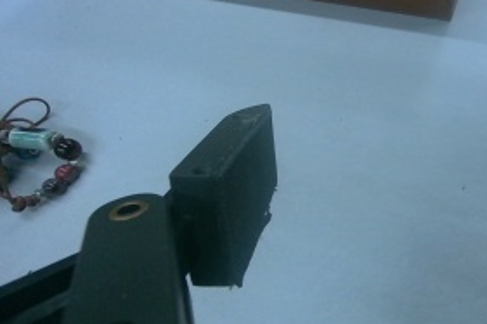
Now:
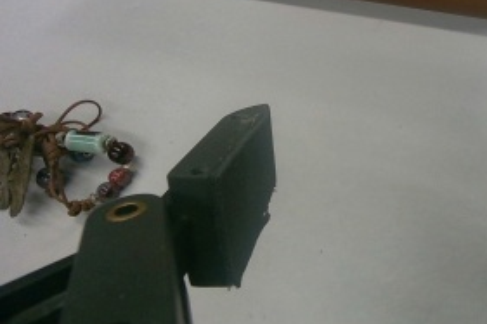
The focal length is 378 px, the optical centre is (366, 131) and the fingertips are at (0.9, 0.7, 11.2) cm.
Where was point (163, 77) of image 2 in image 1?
[114, 75]
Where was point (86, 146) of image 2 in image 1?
[30, 142]
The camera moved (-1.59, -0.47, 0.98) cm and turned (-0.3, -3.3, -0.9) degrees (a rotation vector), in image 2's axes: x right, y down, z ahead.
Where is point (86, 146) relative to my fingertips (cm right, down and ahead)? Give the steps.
Same point in image 1: (30, 142)
Lens distortion: small
Without the rotation = (30, 142) rotated by (0.3, 3.3, 0.9) degrees = (67, 135)
Parallax in x = 67 - 86 = -19 px
Pixels from centre = 67 - 366 = -299 px
Depth = (focal length * move right - pixels from centre * move ahead) / parallax = (378 * (-1.59) - (-299) * 0.98) / (-19) = (-601.02 - (-293.02)) / (-19) = -308 / (-19) = 16.2 cm
Right of the camera ~ -12.2 cm
Down from the camera ~ 0.6 cm
Offset = (right, down, depth) - fingertips = (-12.2, 0.6, 16.2) - (0.9, 0.7, 11.2) = (-13.1, -0.1, 5.0) cm
Would closing now pinch that exact spot? no
